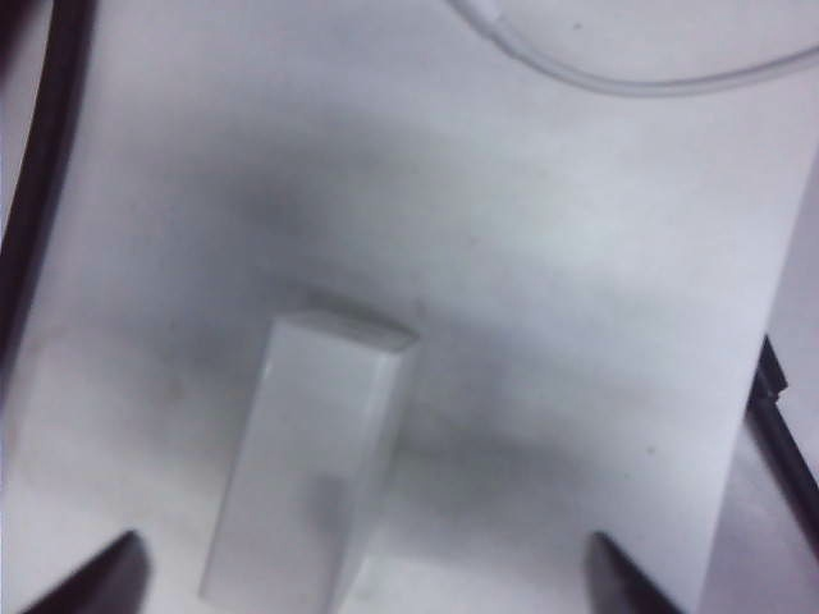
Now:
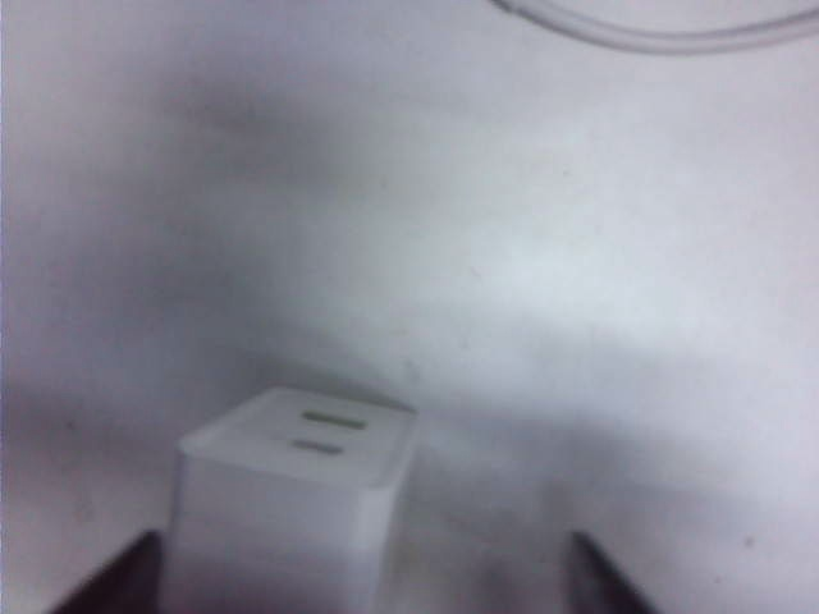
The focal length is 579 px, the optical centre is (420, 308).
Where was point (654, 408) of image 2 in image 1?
[590, 347]
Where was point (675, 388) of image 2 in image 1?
[606, 333]
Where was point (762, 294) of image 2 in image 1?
[674, 271]
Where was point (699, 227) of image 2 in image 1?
[633, 219]
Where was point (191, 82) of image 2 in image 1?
[285, 84]
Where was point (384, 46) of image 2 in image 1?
[423, 72]
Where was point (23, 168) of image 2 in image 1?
[157, 133]
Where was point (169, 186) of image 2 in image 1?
[261, 156]
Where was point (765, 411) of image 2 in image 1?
[670, 356]
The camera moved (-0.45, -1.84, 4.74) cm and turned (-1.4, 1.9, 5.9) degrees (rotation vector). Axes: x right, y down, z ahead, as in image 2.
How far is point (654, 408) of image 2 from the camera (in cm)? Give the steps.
In image 1: (590, 347)
Lens distortion: small
Without the rotation = (590, 347) rotated by (1.4, -1.9, -5.9) degrees = (572, 316)
Parallax in y = 316 - 408 = -92 px
Pixels from centre = 316 - 308 = 8 px
Depth = (focal length × move down - pixels from centre × move ahead) / parallax = (579 × (-1.84) - 8 × 4.74) / (-92) = (-1065.36 - 37.92) / (-92) = -1103.28 / (-92) = 12.0 cm
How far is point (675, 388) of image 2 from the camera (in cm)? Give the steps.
In image 1: (606, 333)
Lens distortion: small
Without the rotation = (606, 333) rotated by (1.4, -1.9, -5.9) degrees = (586, 301)
Parallax in x = 586 - 675 = -89 px
Pixels from centre = 586 - 420 = 166 px
Depth = (focal length × move right - pixels from centre × move ahead) / parallax = (579 × (-0.45) - 166 × 4.74) / (-89) = (-260.55 - 786.84) / (-89) = -1047.39 / (-89) = 11.8 cm
